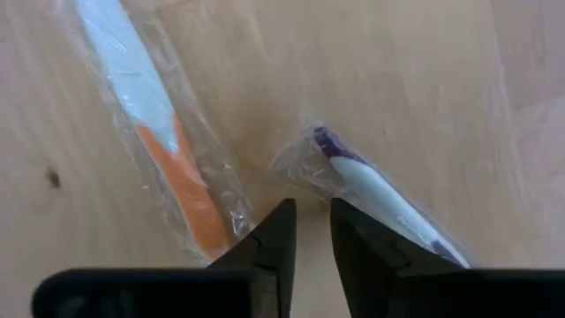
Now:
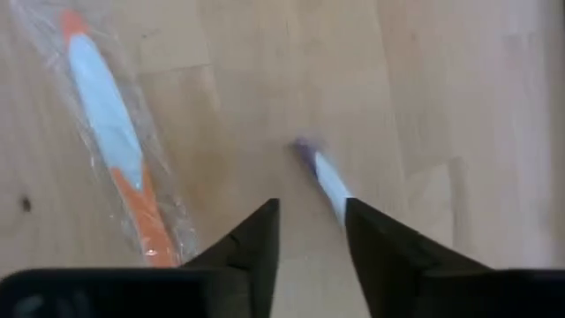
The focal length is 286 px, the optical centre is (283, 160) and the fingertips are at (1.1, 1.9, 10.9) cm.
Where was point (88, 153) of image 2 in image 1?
[110, 112]
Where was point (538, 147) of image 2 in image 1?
out of view
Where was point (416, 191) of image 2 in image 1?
[529, 128]
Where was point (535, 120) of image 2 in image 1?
out of view
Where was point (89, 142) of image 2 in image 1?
[108, 97]
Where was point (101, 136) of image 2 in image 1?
[119, 85]
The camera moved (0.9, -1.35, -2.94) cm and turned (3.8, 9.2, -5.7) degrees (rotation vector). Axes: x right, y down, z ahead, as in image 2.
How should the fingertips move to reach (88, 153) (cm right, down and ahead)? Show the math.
In image 1: (110, 112)
Lens distortion: small
With the camera's turn undone = (110, 112) rotated by (-3.8, -9.2, 5.7) degrees = (48, 106)
Parallax in y = 106 - 153 = -47 px
Pixels from centre = 106 - 160 = -54 px
Depth = (focal length × move down - pixels from centre × move ahead) / parallax = (286 × (-1.35) - (-54) × (-2.94)) / (-47) = (-386.1 - 158.76) / (-47) = -544.86 / (-47) = 11.6 cm
Right of the camera = (x - centre x) × depth / focal length = (88 - 283) × 11.6 / 286 = -7.9 cm
Down from the camera = (y - centre y) × depth / focal length = (153 - 160) × 11.6 / 286 = -0.3 cm
From the fingertips = (right, down, depth) - fingertips = (-7.9, -0.3, 11.6) - (1.1, 1.9, 10.9) = (-9.0, -2.2, 0.7) cm
Between the fingers? no
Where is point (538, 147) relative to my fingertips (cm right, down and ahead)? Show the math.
In image 1: out of view, so can't triangulate
Depth by eye ≈ 20.8 cm
Right of the camera ≈ 18.8 cm
Down from the camera ≈ -1.0 cm
From the fingertips = (right, down, depth) - fingertips = (18.8, -1.0, 20.8) - (1.1, 1.9, 10.9) = (17.7, -2.9, 9.9) cm
Between the fingers? no
